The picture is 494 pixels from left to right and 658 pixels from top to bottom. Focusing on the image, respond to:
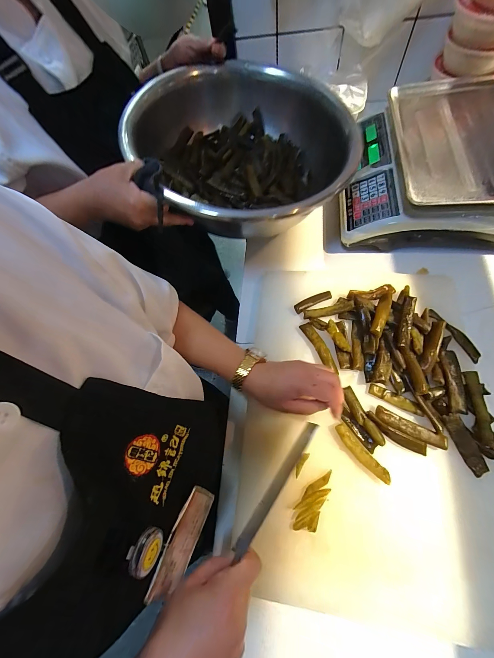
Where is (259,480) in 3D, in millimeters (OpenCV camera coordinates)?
(17, 207, 351)

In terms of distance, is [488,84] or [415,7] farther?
[415,7]

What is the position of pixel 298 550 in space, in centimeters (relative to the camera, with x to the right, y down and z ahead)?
(6.5, 27.7, 32.2)

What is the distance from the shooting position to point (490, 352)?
1.329 feet

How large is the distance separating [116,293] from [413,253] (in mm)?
516

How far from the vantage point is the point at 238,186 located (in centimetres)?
50.9

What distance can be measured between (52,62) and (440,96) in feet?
2.235

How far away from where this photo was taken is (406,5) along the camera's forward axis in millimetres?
531

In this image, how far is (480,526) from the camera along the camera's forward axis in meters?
0.310

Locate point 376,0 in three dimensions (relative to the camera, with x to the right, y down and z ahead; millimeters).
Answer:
(255, -650, 509)

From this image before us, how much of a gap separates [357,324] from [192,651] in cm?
40.1

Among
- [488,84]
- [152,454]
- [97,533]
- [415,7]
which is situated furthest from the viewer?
[415,7]

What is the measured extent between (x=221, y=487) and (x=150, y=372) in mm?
239

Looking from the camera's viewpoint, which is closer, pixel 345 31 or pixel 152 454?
pixel 152 454

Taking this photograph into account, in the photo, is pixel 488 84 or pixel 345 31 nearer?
pixel 488 84

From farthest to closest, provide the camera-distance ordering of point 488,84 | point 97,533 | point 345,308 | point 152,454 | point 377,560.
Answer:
point 488,84, point 345,308, point 377,560, point 152,454, point 97,533

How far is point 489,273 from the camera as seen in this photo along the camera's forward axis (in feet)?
1.509

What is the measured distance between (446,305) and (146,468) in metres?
0.502

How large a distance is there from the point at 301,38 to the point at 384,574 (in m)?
1.011

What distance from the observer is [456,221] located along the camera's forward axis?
418mm

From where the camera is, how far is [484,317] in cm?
43.1

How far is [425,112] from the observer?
49.9 centimetres

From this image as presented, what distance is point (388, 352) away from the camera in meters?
0.384
